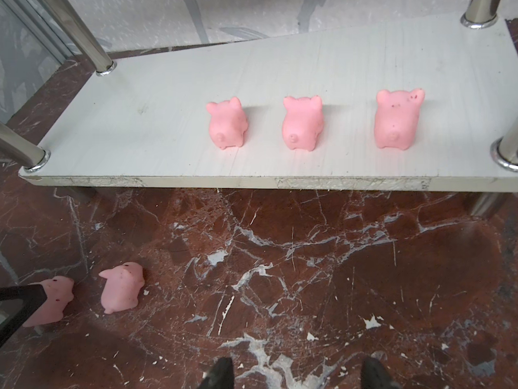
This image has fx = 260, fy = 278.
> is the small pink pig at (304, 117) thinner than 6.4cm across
yes
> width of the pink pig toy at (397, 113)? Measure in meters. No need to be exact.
0.03m
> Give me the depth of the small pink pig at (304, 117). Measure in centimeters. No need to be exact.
20cm
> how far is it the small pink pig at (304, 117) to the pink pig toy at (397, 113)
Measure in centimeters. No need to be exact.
7cm
